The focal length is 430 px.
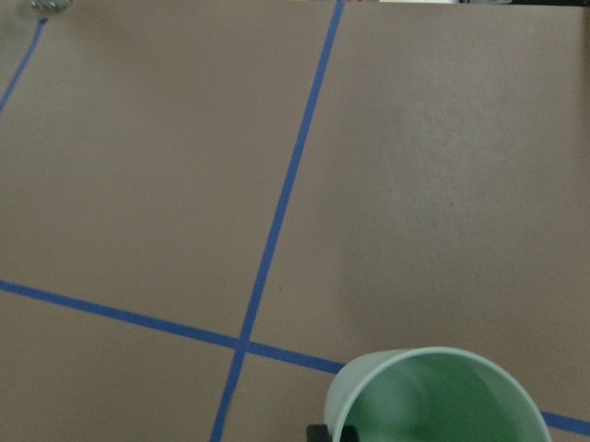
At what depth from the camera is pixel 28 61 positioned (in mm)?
552

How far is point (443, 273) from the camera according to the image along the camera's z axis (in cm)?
36.9

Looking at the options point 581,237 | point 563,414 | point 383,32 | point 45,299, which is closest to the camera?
point 563,414

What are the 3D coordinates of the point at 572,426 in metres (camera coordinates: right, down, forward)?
(0.208, 0.155, 0.316)

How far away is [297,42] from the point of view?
0.480 meters

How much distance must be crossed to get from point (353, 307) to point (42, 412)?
30.4cm

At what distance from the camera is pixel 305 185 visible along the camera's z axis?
42.0 cm

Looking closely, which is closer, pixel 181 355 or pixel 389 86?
pixel 181 355

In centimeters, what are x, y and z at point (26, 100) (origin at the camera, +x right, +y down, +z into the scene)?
(-33.5, -14.8, 52.8)

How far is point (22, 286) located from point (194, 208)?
0.652 ft

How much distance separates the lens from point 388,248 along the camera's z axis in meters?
0.384

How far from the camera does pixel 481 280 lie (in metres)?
0.361

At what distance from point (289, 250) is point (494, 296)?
0.182 metres

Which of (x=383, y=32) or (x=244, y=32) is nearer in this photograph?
(x=383, y=32)

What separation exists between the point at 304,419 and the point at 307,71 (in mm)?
346

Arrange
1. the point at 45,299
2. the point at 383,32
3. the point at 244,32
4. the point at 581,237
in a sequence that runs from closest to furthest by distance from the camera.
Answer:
the point at 581,237
the point at 45,299
the point at 383,32
the point at 244,32

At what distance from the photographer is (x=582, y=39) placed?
0.416m

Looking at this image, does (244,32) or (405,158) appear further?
(244,32)

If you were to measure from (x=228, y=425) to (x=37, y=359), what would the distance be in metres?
0.204

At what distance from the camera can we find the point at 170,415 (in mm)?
371

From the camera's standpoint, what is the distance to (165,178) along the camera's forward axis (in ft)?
1.484

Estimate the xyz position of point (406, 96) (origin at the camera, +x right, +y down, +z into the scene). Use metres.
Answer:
(0.112, -0.125, 0.432)

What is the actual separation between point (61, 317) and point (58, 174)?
163mm
